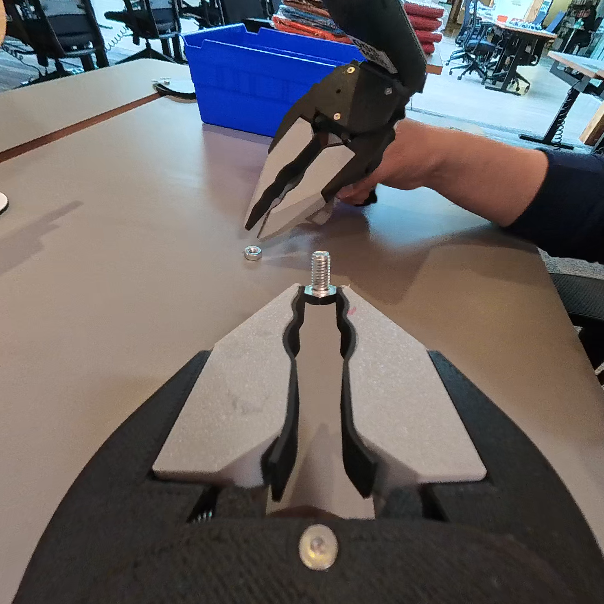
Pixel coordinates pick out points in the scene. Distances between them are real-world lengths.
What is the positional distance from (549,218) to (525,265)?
0.066m

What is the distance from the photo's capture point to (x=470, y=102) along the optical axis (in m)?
4.215

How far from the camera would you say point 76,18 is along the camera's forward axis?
96.12 inches

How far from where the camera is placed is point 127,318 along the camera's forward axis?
0.234 metres

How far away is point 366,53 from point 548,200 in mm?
242

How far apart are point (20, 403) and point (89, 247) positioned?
0.144 m

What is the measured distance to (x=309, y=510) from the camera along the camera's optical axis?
15.4 cm

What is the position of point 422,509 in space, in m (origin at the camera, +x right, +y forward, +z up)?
(0.023, 0.059, -0.040)

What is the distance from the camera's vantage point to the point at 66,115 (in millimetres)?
491

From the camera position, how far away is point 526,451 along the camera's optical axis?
0.063 meters

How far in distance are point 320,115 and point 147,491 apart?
29.0cm

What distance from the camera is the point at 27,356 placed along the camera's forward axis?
205 mm

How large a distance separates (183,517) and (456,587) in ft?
0.145

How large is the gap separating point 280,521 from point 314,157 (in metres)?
0.266

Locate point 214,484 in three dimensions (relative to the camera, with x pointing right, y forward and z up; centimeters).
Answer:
(-1.6, 6.2, -3.5)

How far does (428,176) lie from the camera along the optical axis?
0.338 metres

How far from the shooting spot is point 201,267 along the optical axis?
11.00 inches

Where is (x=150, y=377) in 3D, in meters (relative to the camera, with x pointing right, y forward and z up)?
(-0.090, 0.201, -0.046)
